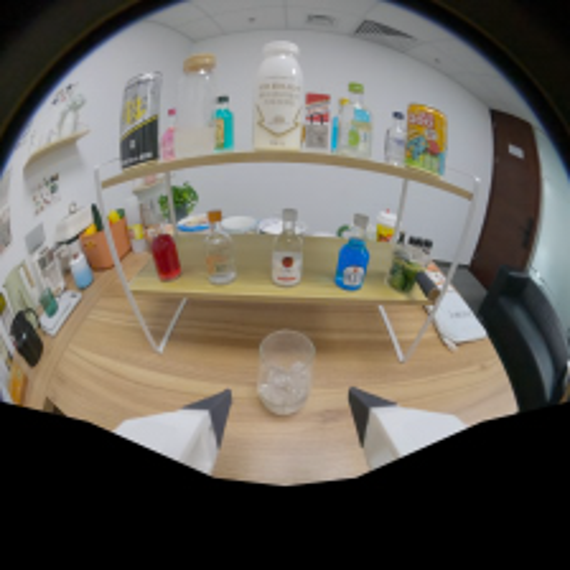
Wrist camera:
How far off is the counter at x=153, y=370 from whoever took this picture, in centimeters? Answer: about 33.8cm
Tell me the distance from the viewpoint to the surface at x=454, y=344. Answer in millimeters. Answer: about 382mm
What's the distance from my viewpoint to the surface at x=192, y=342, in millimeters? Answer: about 403mm
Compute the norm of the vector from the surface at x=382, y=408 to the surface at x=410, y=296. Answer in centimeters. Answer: about 24.1cm
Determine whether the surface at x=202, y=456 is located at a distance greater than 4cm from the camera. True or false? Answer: true
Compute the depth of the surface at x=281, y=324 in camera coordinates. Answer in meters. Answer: about 0.457m
